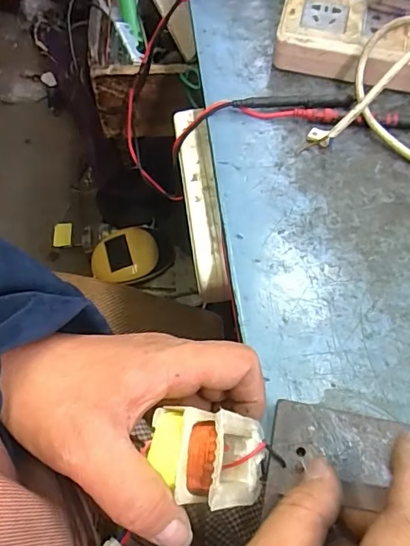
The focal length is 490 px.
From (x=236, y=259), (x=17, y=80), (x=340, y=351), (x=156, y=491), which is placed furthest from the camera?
(x=17, y=80)

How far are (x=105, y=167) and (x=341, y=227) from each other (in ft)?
3.827

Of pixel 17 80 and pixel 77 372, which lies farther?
pixel 17 80

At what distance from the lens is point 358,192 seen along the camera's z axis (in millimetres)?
362

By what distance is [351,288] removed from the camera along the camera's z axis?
0.324m

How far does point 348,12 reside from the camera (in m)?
0.410

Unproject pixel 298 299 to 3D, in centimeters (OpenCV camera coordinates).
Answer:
(6.2, 1.8, 31.9)

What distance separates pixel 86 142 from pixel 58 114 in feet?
0.600

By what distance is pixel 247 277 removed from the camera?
1.075 feet

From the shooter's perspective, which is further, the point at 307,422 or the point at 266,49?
the point at 266,49

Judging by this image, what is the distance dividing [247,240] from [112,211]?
98.0cm

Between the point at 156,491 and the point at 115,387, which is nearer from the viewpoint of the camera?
the point at 156,491

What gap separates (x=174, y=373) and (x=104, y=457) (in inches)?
2.02

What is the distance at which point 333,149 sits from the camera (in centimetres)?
38.2

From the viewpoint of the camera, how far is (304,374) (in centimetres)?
29.4

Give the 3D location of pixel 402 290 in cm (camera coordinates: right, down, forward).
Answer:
(13.2, 1.2, 32.3)

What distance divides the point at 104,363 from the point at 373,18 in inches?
14.43

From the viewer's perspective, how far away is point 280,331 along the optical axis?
0.308 m

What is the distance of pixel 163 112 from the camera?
0.599m

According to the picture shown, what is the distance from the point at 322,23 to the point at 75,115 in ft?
4.051

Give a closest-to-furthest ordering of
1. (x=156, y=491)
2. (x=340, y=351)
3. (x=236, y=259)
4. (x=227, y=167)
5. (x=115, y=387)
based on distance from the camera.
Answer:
1. (x=156, y=491)
2. (x=115, y=387)
3. (x=340, y=351)
4. (x=236, y=259)
5. (x=227, y=167)

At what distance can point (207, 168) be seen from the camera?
410 millimetres

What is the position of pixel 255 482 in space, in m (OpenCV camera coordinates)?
(0.026, 0.109, 0.250)
